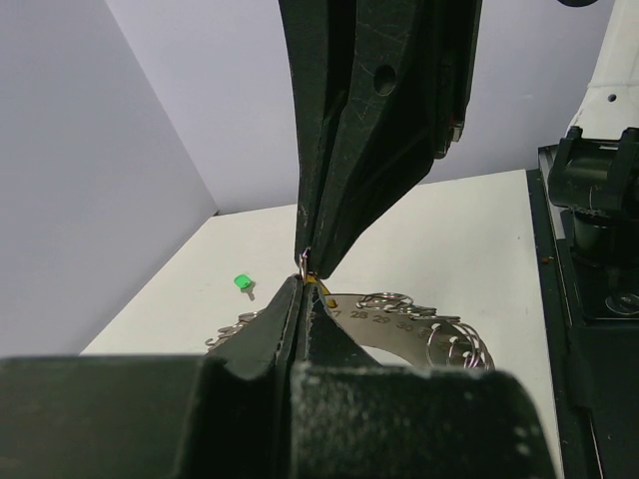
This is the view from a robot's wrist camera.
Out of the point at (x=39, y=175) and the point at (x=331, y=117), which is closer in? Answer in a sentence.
In the depth comparison of the point at (x=39, y=175) and the point at (x=331, y=117), the closer one is the point at (x=331, y=117).

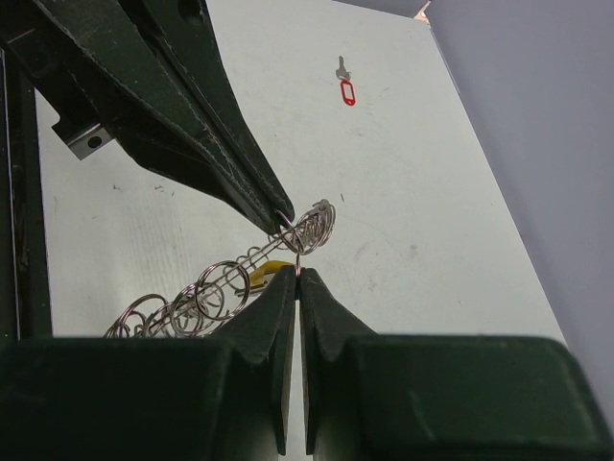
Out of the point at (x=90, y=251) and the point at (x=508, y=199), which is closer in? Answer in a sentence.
In the depth comparison of the point at (x=90, y=251) and the point at (x=508, y=199), the closer one is the point at (x=90, y=251).

